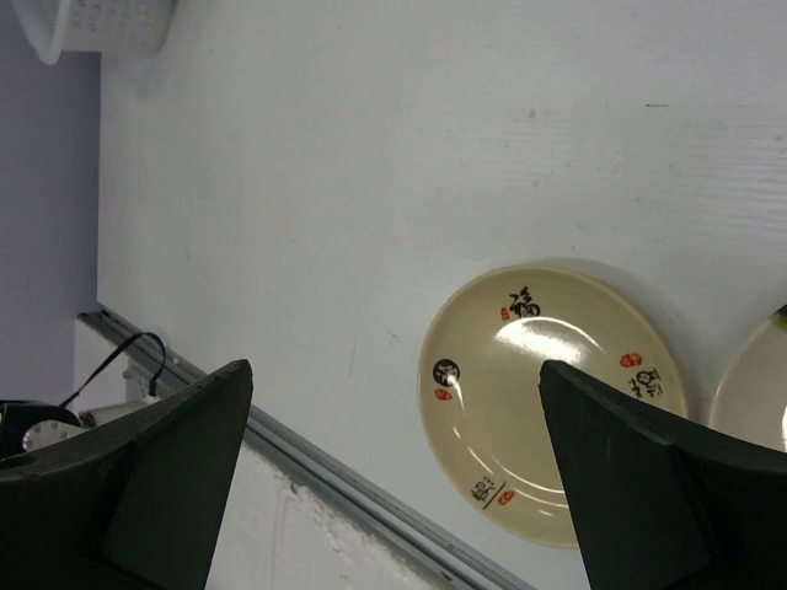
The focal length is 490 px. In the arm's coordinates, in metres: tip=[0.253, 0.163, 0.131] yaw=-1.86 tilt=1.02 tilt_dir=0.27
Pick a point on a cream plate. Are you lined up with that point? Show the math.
Cream plate: pixel (520, 316)
Going straight down, the gripper lands at: (568, 333)
Gap right in the image ≈ -0.026 m
Gap up in the image ≈ 0.008 m
Image right, in the arm's axes = (cos(yaw), sin(yaw)) = (cos(-1.86), sin(-1.86)) = (-0.285, -0.958)
Image up, in the arm's axes = (-sin(yaw), cos(yaw)) = (0.958, -0.285)
Move = gap right * image right + gap up * image up = -0.026 * (-0.285, -0.958) + 0.008 * (0.958, -0.285) = (0.015, 0.023) m
Target = tip + move = (0.253, 0.163) + (0.015, 0.023) = (0.268, 0.186) m
Length of the move = sqrt(0.015^2 + 0.023^2) = 0.027 m
Lined up (within 0.02 m)? 0.027 >= 0.02, so no
